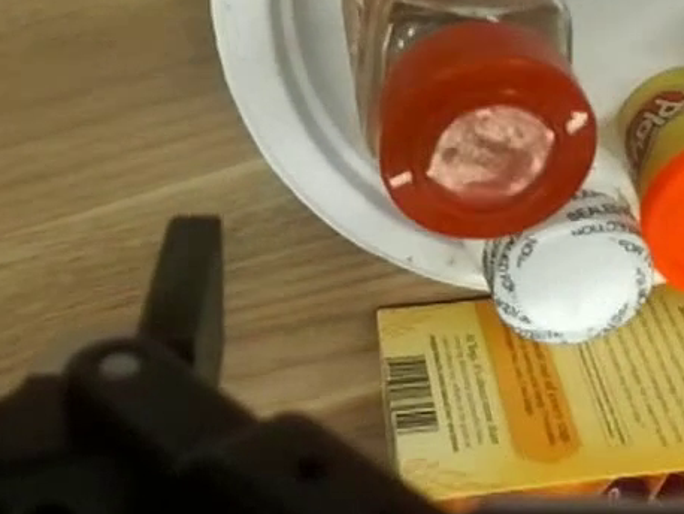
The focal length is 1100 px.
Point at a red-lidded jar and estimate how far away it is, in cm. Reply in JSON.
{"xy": [477, 112], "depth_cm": 21.0}
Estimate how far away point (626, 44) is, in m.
0.33
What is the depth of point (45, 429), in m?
0.11
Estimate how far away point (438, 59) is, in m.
0.21
